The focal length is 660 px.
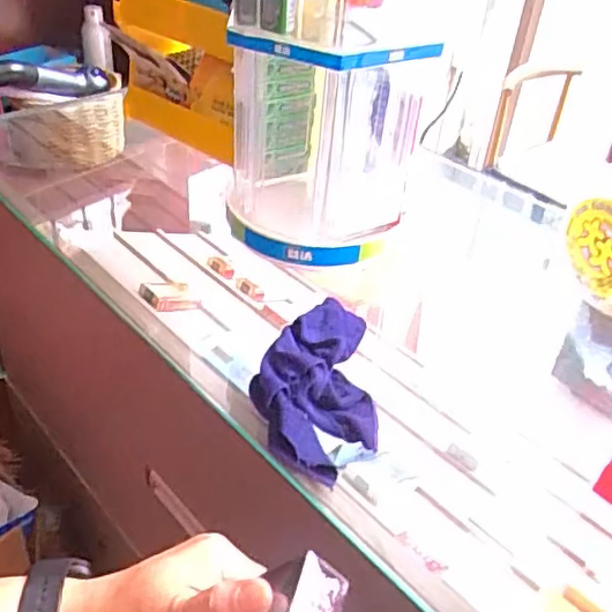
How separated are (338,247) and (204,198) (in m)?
0.933

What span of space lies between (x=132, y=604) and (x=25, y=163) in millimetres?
1192

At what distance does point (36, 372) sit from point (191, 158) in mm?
572

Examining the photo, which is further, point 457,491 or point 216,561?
point 457,491

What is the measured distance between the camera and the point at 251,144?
769 millimetres

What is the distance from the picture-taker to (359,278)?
1161mm

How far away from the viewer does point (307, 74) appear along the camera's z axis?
29.29 inches

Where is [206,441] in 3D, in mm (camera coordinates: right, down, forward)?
(-185, 250, 1229)

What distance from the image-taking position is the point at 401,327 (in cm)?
115.5

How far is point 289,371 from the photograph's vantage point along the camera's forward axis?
0.525m

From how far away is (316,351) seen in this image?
541mm

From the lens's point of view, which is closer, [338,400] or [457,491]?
[338,400]

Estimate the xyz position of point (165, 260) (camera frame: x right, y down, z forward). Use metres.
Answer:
(-0.257, -0.084, 1.198)

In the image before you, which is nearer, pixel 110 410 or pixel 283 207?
pixel 283 207

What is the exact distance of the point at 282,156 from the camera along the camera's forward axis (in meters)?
0.792

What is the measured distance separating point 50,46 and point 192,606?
1295 millimetres

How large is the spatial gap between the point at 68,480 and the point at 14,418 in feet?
0.498

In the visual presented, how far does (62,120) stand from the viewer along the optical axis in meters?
1.547

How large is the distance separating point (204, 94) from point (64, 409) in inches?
27.30

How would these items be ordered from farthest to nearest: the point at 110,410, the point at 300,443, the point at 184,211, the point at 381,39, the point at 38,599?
the point at 381,39 → the point at 184,211 → the point at 110,410 → the point at 300,443 → the point at 38,599

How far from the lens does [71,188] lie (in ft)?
4.193

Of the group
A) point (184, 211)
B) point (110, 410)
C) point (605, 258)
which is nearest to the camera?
point (605, 258)

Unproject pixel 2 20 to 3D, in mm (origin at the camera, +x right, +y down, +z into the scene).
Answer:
(-623, -586, 1309)
